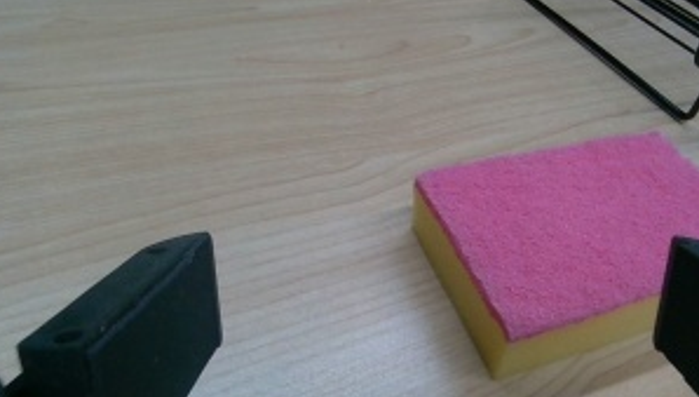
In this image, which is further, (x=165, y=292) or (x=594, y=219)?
(x=594, y=219)

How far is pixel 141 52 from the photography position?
27.6 centimetres

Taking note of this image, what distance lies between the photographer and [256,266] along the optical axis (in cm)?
18.1

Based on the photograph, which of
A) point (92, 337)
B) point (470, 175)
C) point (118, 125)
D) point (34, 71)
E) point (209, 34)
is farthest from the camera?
point (209, 34)

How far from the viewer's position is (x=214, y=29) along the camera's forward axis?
0.300 metres

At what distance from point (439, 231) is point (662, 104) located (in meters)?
0.189

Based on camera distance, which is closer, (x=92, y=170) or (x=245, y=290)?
(x=245, y=290)

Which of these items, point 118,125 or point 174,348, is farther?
point 118,125

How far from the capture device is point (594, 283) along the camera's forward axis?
0.492 feet

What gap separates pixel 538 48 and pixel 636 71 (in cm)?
6.2

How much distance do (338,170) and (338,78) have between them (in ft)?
0.237

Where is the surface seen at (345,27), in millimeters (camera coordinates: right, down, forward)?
(-1, -103, 314)

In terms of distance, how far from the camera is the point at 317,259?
18.5cm

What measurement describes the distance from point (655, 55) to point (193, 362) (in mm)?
346

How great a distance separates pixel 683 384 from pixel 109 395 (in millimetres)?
171

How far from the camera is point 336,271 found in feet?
0.596

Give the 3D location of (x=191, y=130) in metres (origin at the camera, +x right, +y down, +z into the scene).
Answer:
(-0.069, -0.030, 0.233)

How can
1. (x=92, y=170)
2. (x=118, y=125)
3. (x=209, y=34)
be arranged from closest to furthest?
(x=92, y=170) < (x=118, y=125) < (x=209, y=34)

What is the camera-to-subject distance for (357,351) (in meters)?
0.160

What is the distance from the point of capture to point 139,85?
0.255 m

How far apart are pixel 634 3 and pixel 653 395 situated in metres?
0.332

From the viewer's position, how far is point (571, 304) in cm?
14.4

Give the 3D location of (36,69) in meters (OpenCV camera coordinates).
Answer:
(-0.149, -0.061, 0.259)
